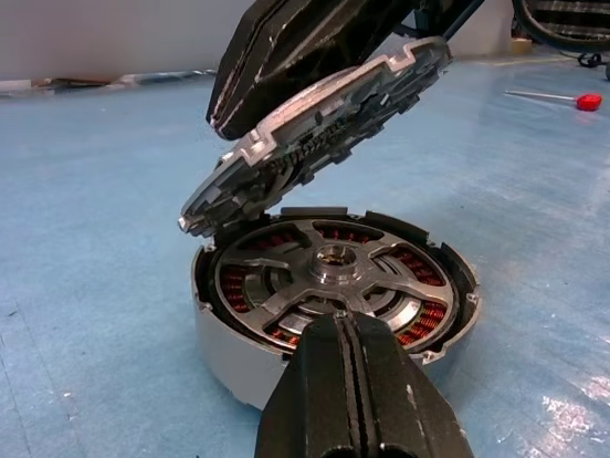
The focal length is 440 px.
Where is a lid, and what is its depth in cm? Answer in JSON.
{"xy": [313, 132], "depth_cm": 10.3}
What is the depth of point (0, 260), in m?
0.198
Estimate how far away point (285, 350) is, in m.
0.112
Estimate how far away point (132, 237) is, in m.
0.221
